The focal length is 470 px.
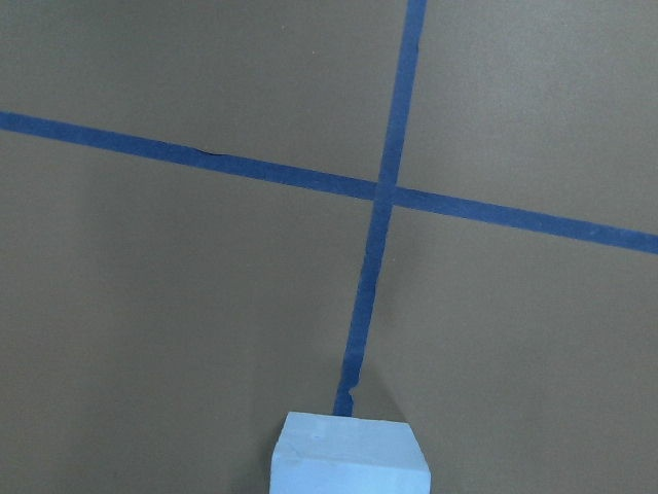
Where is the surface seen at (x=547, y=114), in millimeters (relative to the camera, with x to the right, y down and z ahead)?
(114, -68, 248)

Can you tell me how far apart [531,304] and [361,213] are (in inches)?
3.87

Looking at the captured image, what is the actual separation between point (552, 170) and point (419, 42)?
9.6 cm

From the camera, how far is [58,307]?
0.807 feet

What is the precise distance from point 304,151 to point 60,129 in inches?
5.12

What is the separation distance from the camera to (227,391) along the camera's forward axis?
24.2cm

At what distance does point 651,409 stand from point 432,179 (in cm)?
16.0

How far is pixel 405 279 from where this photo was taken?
244mm

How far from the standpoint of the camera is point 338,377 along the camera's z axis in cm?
24.2

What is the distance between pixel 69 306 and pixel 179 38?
15.2cm

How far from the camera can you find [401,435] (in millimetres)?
217

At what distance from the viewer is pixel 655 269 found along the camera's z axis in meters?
0.243

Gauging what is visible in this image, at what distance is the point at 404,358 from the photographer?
0.794 feet

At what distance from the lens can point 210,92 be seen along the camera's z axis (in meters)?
0.250

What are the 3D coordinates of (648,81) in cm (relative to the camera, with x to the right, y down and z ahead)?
(16.7, -8.6, 24.8)

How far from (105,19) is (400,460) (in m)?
0.262

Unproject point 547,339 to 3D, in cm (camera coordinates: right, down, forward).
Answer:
(11.1, 4.8, 24.1)

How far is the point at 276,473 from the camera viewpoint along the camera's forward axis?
6.98 inches
